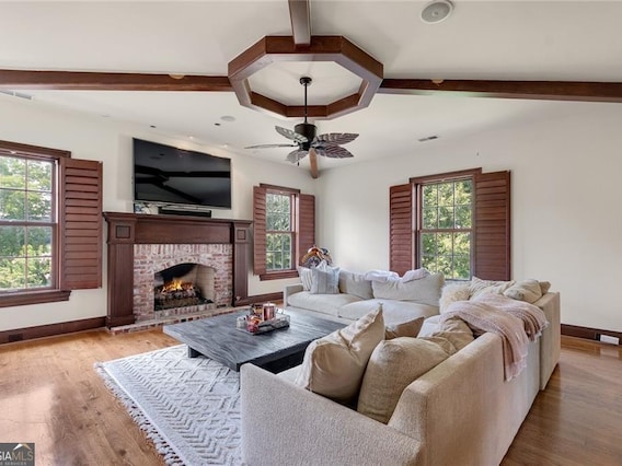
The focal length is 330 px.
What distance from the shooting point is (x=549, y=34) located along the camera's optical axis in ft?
7.60

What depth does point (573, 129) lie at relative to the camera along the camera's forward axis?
398 cm

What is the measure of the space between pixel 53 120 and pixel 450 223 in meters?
5.62

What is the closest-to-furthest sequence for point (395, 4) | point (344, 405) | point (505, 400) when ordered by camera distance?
point (344, 405) → point (505, 400) → point (395, 4)

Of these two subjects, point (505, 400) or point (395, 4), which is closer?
point (505, 400)

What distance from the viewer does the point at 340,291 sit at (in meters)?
4.65

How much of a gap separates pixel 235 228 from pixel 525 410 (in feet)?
14.9

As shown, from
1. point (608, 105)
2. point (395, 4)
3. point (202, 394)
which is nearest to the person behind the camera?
point (395, 4)

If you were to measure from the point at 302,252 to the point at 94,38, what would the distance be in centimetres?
492

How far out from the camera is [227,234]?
5.52 metres

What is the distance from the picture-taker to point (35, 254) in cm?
401

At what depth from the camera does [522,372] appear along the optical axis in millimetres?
2040

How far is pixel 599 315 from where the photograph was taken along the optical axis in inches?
149

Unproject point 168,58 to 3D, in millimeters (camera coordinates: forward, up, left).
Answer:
(2748, 1462, 1194)

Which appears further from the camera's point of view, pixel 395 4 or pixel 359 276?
pixel 359 276

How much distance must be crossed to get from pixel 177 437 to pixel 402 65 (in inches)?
127

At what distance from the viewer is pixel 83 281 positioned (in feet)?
13.6

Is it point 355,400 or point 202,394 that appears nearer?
point 355,400

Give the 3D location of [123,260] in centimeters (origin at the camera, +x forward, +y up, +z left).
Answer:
(437, -37, 249)

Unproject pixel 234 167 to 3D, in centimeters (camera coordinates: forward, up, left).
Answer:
(580, 115, 134)

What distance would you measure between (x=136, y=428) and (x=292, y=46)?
2.82 m

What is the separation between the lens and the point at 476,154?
15.7 feet

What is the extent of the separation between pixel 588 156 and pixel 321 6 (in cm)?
377
